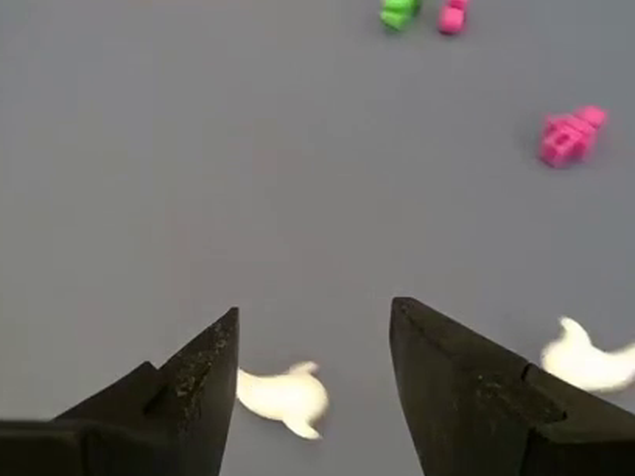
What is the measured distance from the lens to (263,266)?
7.25 inches

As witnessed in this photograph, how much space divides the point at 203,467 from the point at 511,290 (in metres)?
0.146

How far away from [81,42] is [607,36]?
0.902ft

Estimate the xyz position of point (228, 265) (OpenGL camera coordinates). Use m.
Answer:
(-0.033, -0.010, -0.183)

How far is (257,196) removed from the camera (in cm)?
20.2

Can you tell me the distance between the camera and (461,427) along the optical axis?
76 millimetres

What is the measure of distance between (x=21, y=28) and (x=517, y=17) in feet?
0.875

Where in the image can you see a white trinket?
(284, 395)

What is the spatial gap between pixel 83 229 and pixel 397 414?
0.131m

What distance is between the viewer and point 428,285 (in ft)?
0.615

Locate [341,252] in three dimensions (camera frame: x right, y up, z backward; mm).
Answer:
(8, -5, -191)

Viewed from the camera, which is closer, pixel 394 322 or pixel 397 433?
pixel 394 322

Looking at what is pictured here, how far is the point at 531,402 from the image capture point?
66 millimetres

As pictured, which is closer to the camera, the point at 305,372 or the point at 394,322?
the point at 394,322

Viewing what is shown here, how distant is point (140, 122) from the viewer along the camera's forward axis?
219mm

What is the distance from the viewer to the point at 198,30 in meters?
0.259

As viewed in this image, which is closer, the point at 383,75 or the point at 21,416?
the point at 21,416

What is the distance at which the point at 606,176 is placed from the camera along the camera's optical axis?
226mm
